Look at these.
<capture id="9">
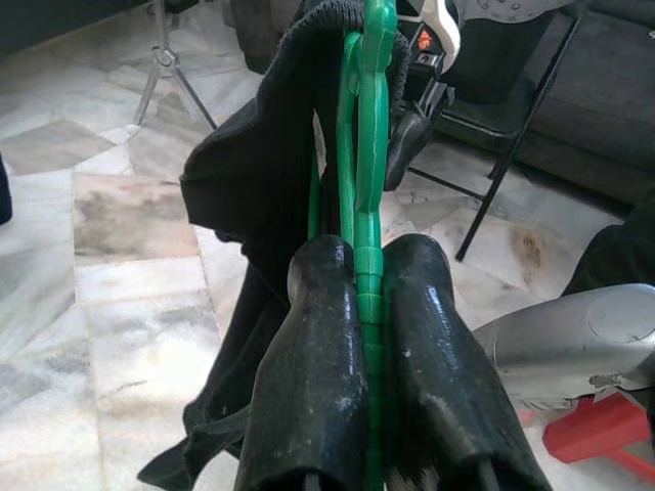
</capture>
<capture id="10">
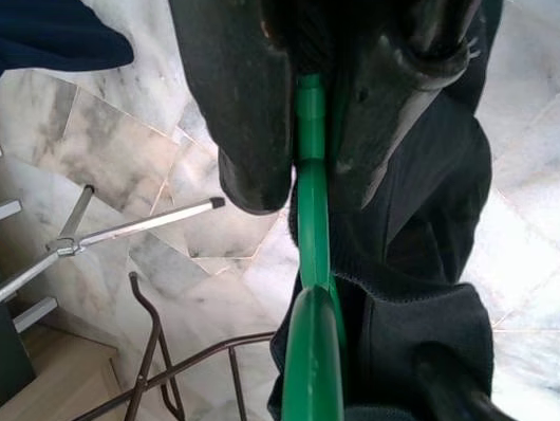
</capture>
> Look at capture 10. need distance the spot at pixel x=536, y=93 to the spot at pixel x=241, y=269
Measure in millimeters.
I get 742 millimetres.
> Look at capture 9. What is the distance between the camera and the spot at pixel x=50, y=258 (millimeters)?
1028 millimetres.
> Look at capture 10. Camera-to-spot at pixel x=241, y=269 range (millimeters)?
Approximately 1079 millimetres.
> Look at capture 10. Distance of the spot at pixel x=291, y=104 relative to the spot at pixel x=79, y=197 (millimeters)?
Just about 1188 millimetres.
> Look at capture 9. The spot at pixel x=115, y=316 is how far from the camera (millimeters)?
Approximately 955 millimetres.
